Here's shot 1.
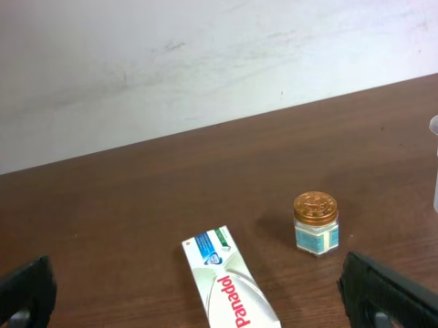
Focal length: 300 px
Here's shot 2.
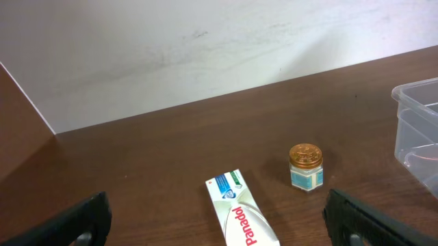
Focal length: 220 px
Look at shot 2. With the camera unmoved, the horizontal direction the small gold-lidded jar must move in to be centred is left.
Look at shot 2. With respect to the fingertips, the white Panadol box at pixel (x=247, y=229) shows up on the right side of the frame.
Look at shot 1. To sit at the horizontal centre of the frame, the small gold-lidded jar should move left.
